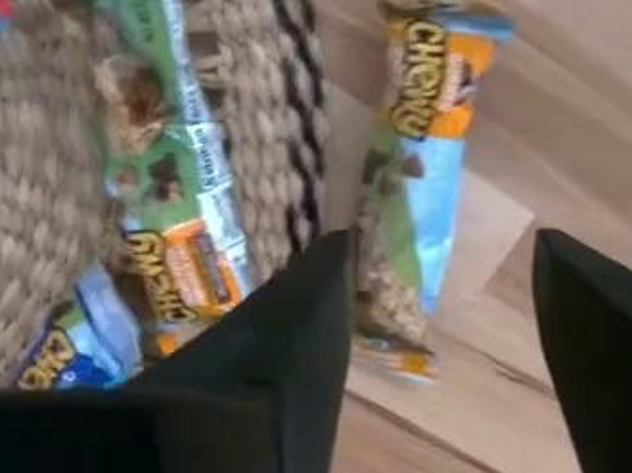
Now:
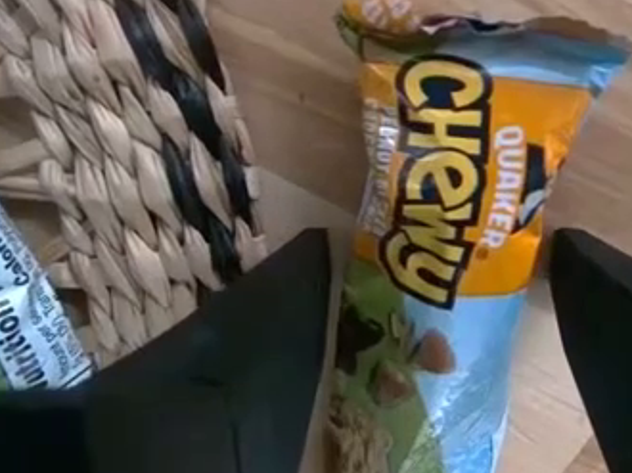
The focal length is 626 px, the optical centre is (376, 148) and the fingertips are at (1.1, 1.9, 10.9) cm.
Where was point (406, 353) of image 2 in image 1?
[400, 166]
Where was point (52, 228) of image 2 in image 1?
[219, 103]
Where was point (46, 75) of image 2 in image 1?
[230, 22]
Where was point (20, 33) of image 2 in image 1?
[220, 0]
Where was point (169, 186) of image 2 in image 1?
[282, 85]
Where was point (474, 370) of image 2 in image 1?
[434, 177]
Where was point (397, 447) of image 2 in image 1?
[391, 222]
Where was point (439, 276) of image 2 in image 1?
[418, 124]
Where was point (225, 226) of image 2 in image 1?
[308, 110]
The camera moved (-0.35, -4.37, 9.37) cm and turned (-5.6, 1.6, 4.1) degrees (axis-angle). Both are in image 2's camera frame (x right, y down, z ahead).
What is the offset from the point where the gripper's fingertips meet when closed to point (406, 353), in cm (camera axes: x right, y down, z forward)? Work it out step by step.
Same point in image 1: (400, 166)
Lens distortion: small
Without the rotation = (400, 166) rotated by (5.6, -1.6, -4.1) degrees = (382, 104)
Parallax in y = 104 - 353 = -249 px
Pixels from centre = 104 - 148 = -44 px
Depth = (focal length * move down - pixels from centre * move ahead) / parallax = (626 * (-4.37) - (-44) * 9.37) / (-249) = (-2735.62 - (-412.28)) / (-249) = -2323.34 / (-249) = 9.3 cm
Right of the camera = (x - centre x) * depth / focal length = (406 - 376) * 9.3 / 626 = 0.4 cm
Down from the camera = (y - centre y) * depth / focal length = (353 - 148) * 9.3 / 626 = 3.0 cm
From the fingertips = (right, down, depth) - fingertips = (0.4, 3.0, 9.3) - (1.1, 1.9, 10.9) = (-0.7, 1.1, -1.6) cm
Between the fingers? yes
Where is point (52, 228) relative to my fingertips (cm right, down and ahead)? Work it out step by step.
Same point in image 1: (219, 103)
Lens distortion: small
Without the rotation = (219, 103) rotated by (5.6, -1.6, -4.1) degrees = (193, 53)
Parallax in y = 53 - 228 = -175 px
Pixels from centre = 53 - 148 = -95 px
Depth = (focal length * move down - pixels from centre * move ahead) / parallax = (626 * (-4.37) - (-95) * 9.37) / (-175) = (-2735.62 - (-890.15)) / (-175) = -1845.47 / (-175) = 10.5 cm
Right of the camera = (x - centre x) * depth / focal length = (52 - 376) * 10.5 / 626 = -5.4 cm
Down from the camera = (y - centre y) * depth / focal length = (228 - 148) * 10.5 / 626 = 1.3 cm
From the fingertips = (right, down, depth) - fingertips = (-5.4, 1.3, 10.5) - (1.1, 1.9, 10.9) = (-6.5, -0.6, -0.4) cm
Between the fingers? no
